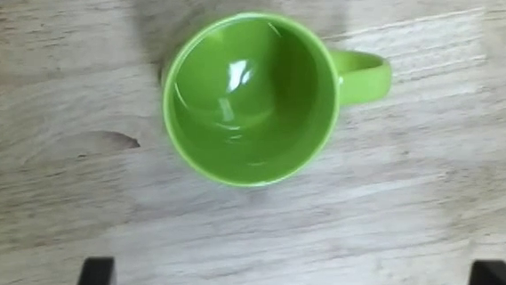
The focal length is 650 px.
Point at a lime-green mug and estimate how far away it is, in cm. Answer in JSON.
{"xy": [258, 84], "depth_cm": 39.7}
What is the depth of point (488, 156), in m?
0.426
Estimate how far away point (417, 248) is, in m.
0.451
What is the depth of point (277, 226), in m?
0.441
